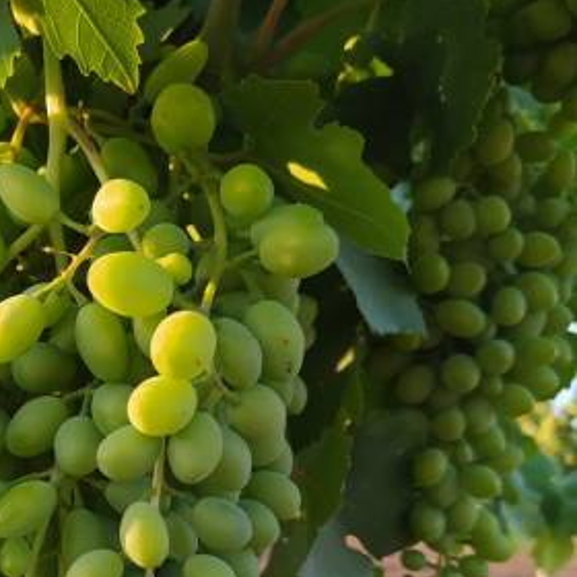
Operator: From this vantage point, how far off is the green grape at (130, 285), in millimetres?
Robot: 447 millimeters
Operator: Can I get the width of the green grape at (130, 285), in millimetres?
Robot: 16 millimeters
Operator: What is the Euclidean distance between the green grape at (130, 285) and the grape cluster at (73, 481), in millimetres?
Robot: 57 millimeters
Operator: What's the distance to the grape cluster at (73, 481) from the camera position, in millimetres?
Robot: 473 millimeters
